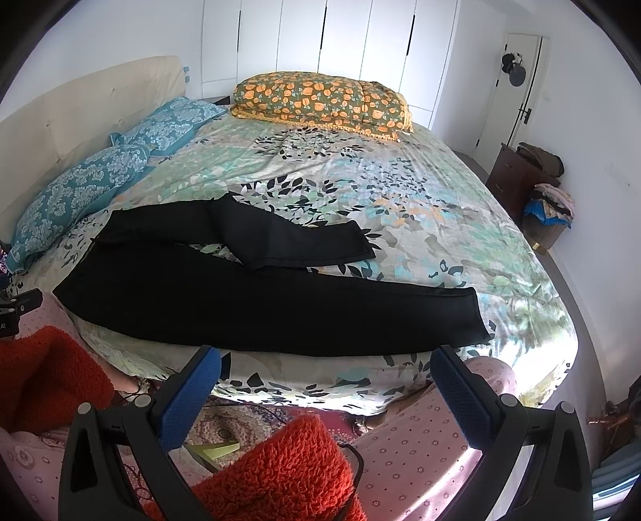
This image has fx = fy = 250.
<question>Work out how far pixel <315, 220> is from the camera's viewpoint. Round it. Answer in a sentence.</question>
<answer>The distance from the camera to pixel <315, 220> is 23 inches.</answer>
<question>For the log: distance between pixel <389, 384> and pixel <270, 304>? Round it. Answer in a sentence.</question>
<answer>Pixel <389, 384> and pixel <270, 304> are 9 inches apart.</answer>
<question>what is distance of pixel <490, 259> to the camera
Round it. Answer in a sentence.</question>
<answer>The scene depth at pixel <490, 259> is 21 inches.</answer>
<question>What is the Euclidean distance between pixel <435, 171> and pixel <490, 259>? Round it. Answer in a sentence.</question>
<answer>The straight-line distance between pixel <435, 171> and pixel <490, 259> is 20 inches.</answer>
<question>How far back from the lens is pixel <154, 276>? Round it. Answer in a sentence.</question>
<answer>The z-distance from the camera to pixel <154, 276> is 16 inches.</answer>
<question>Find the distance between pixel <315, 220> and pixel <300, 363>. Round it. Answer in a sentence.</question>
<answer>Pixel <300, 363> lies at a distance from pixel <315, 220> of about 14 inches.</answer>
